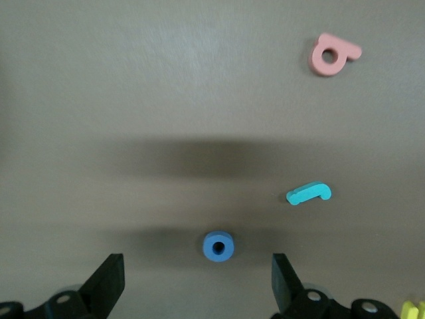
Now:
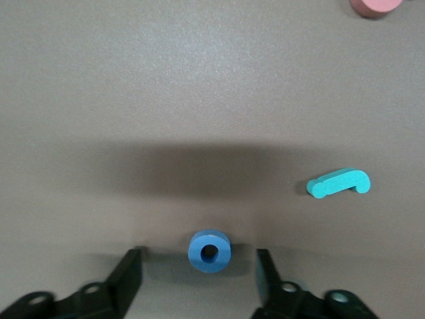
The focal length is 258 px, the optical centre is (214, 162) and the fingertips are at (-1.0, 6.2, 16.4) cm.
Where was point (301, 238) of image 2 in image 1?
[284, 233]
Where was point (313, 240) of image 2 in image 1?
[293, 234]
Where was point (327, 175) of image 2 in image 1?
[300, 188]
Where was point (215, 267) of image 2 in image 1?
[223, 257]
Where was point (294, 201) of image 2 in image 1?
[277, 207]
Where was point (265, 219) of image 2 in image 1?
[257, 220]
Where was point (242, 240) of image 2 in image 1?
[241, 237]
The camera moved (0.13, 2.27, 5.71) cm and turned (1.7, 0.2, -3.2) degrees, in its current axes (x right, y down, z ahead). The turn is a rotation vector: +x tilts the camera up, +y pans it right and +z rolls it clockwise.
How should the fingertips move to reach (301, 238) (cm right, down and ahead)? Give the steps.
Same point in image 1: (284, 233)
Lens distortion: small
Corrected for the turn = (284, 233) rotated by (-1.7, -0.2, 3.2) degrees = (279, 245)
Shift in x = 279 − 301 = -22 px
Pixels from centre = 279 − 214 = 65 px
Depth = (focal length × move right − pixels from centre × move ahead) ÷ shift = (258 × 0.13 − 65 × 5.71) ÷ (-22) = (33.54 − 371.15) ÷ (-22) = -337.61 ÷ (-22) = 15.3 cm
Right of the camera = (x − centre x) × depth ÷ focal length = (301 − 214) × 15.3 ÷ 258 = 5.2 cm
Down from the camera = (y − centre y) × depth ÷ focal length = (238 − 162) × 15.3 ÷ 258 = 4.5 cm
From the fingertips = (right, down, depth) − fingertips = (5.2, 4.5, 15.3) − (-1.0, 6.2, 16.4) = (6.2, -1.7, -1.1) cm
If I closed now, would that point be between the fingertips? no
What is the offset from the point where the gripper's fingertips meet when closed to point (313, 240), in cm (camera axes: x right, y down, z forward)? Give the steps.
Same point in image 1: (293, 234)
Lens distortion: small
Corrected for the turn = (293, 234) rotated by (-1.7, -0.2, 3.2) degrees = (288, 247)
Shift in x = 288 − 313 = -25 px
Pixels from centre = 288 − 214 = 74 px
Depth = (focal length × move right − pixels from centre × move ahead) ÷ shift = (258 × 0.13 − 74 × 5.71) ÷ (-25) = (33.54 − 422.54) ÷ (-25) = -389 ÷ (-25) = 15.6 cm
Right of the camera = (x − centre x) × depth ÷ focal length = (313 − 214) × 15.6 ÷ 258 = 6.0 cm
Down from the camera = (y − centre y) × depth ÷ focal length = (240 − 162) × 15.6 ÷ 258 = 4.7 cm
From the fingertips = (right, down, depth) − fingertips = (6.0, 4.7, 15.6) − (-1.0, 6.2, 16.4) = (7.0, -1.5, -0.8) cm
If I closed now, would that point be between the fingertips? no
